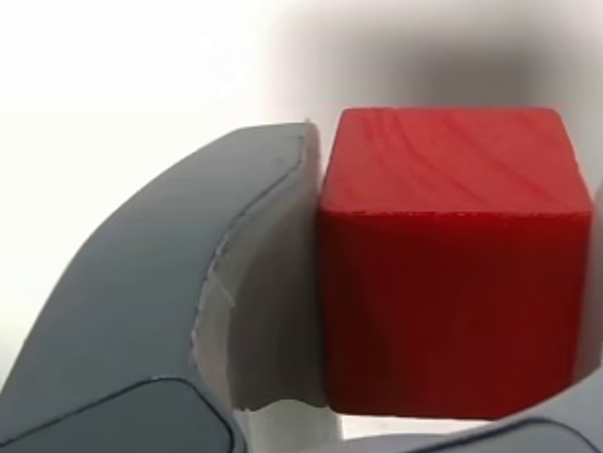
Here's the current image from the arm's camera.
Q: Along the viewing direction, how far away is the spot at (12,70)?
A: 10.0 inches
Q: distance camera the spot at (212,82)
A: 9.7 inches
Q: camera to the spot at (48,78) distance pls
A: 10.0 inches
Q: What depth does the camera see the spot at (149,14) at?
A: 9.3 inches
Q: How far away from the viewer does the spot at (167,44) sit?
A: 9.5 inches
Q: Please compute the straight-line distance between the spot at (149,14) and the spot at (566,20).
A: 4.9 inches
